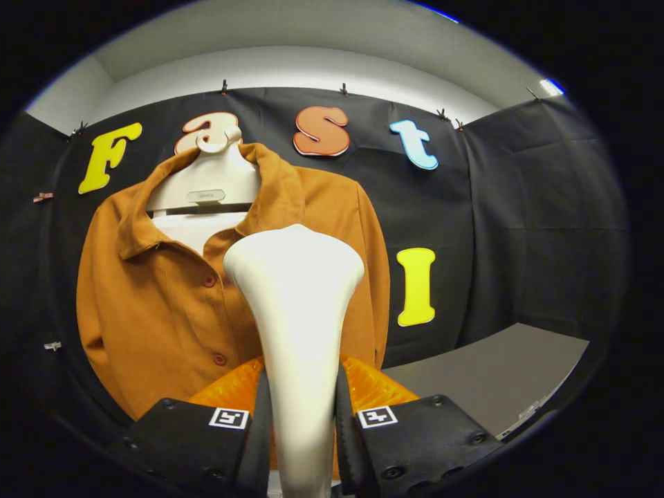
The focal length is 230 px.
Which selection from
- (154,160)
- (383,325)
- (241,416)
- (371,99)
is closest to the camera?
(241,416)

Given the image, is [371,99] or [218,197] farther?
[371,99]

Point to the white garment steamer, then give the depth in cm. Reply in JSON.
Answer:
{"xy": [295, 297], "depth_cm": 11.4}

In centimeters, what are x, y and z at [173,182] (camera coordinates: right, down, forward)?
(-19.5, -9.9, 22.2)

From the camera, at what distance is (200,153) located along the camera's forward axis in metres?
0.241

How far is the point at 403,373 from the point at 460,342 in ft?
2.300

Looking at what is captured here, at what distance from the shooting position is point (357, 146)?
2.370ft

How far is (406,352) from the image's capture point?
0.730 metres

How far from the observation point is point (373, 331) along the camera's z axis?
22.8 cm

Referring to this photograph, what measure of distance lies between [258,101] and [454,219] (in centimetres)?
92.2

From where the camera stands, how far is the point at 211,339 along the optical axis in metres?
0.182

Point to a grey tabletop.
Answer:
(500, 377)

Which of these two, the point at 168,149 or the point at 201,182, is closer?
the point at 201,182

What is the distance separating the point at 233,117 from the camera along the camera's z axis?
0.609 m

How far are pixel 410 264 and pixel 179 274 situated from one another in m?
0.708

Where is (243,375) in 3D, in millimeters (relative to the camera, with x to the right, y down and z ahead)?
(-45, 78, 96)

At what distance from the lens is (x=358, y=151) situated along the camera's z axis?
0.722 meters

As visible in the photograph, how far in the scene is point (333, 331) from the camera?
11.4 cm

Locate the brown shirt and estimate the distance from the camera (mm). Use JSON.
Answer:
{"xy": [161, 297], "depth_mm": 180}

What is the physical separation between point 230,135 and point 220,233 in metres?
0.167

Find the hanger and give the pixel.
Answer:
(208, 181)
